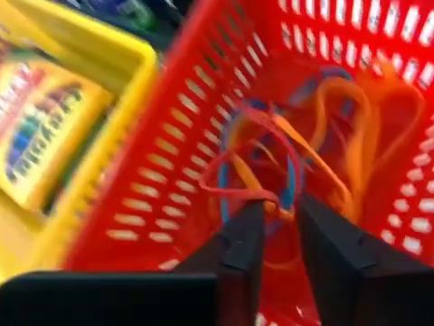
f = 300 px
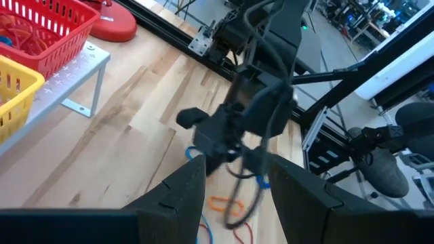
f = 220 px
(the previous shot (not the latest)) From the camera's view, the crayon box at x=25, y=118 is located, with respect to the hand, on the left.
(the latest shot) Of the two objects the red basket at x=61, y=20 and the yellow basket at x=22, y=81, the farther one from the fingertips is the red basket.
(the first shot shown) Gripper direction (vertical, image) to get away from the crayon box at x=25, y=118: down.
